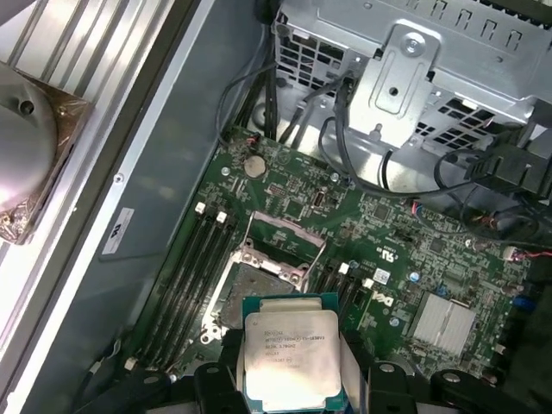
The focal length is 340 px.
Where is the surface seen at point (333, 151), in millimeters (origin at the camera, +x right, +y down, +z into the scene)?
(57, -57, 329)

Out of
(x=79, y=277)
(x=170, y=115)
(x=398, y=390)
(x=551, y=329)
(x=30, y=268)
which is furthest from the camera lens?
(x=30, y=268)

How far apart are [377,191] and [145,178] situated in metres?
0.198

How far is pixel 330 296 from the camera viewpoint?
0.178 meters

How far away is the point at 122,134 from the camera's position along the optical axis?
0.169m

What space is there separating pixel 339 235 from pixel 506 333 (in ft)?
0.558

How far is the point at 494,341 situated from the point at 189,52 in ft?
1.102

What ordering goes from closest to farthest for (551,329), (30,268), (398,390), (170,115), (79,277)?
(398,390) < (79,277) < (170,115) < (551,329) < (30,268)

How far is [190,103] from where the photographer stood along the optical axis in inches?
8.40

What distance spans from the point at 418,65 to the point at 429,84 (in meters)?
0.015

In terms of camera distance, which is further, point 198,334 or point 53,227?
point 53,227

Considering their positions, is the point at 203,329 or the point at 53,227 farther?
the point at 53,227

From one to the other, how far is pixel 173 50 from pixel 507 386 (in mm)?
348

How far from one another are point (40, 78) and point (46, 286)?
0.290m

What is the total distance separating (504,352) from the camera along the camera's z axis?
0.295m

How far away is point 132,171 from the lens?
0.169 m

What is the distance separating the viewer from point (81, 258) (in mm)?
165

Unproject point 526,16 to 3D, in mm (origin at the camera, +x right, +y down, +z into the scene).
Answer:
(176, -136, 237)

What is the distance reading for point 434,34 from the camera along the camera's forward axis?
0.238m

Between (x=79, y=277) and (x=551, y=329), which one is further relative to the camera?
(x=551, y=329)

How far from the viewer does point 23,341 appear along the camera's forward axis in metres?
0.161

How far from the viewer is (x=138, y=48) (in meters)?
0.352

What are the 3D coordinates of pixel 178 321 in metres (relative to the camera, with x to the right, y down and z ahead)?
(-0.086, 0.099, 0.307)
